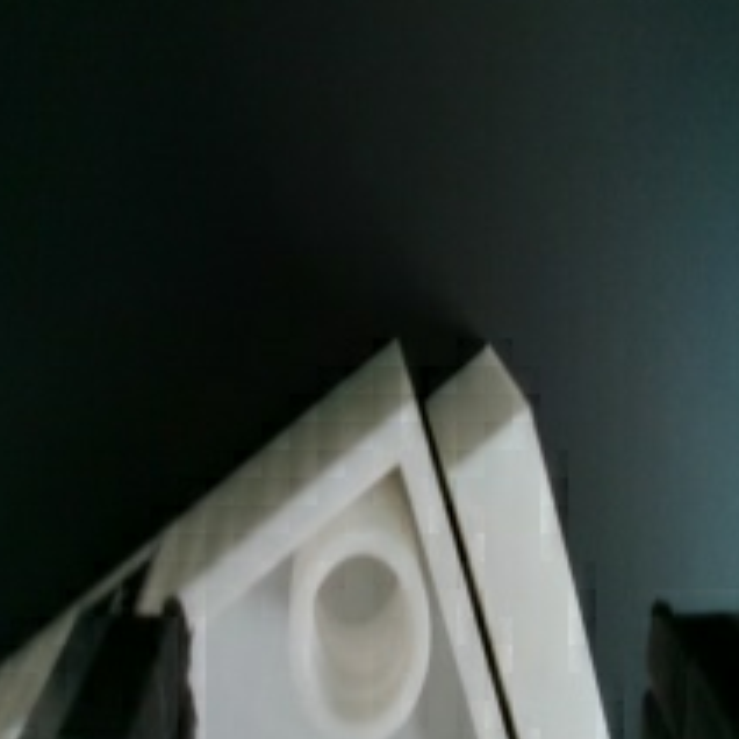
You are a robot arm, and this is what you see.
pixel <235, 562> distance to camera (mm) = 124
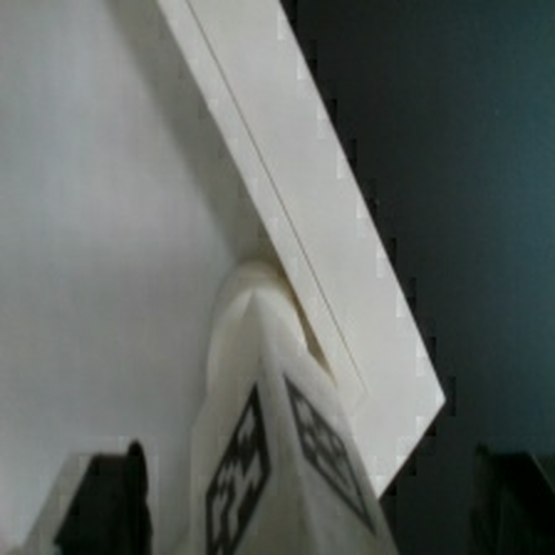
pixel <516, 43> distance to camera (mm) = 152
